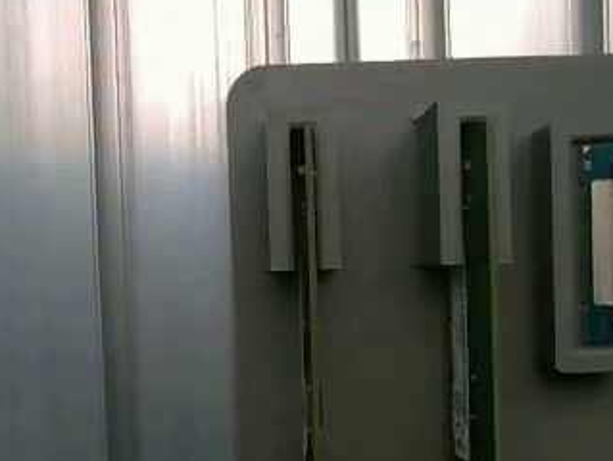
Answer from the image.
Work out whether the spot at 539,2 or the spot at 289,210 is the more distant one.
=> The spot at 539,2 is further away.
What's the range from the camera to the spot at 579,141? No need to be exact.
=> The camera is 18 cm from the spot at 579,141.
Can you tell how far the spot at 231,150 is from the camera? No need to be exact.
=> Its depth is about 18 cm.
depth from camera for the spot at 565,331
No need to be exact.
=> Approximately 17 cm.
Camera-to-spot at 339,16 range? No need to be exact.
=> Depth: 19 cm.
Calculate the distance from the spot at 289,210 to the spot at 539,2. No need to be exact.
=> Somewhere around 9 cm.
